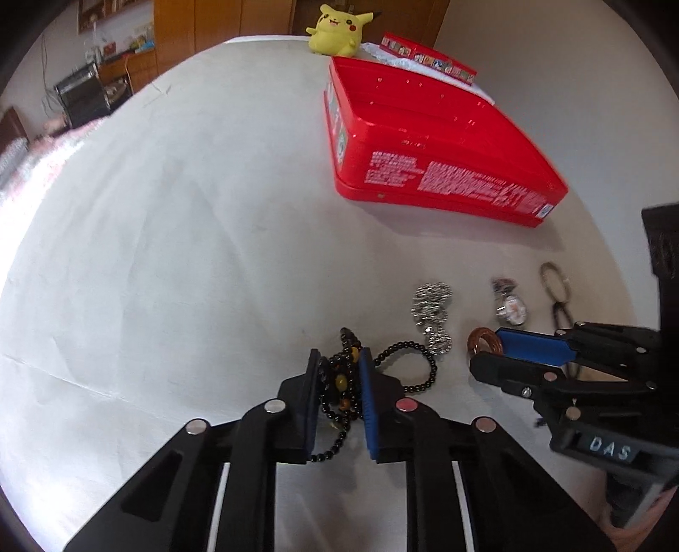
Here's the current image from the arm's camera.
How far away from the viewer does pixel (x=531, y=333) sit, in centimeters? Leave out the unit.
12.8
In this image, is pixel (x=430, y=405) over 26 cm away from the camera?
no
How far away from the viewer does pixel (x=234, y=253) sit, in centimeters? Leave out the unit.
15.3
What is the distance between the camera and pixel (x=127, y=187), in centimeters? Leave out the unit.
16.5
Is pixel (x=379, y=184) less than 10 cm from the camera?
no
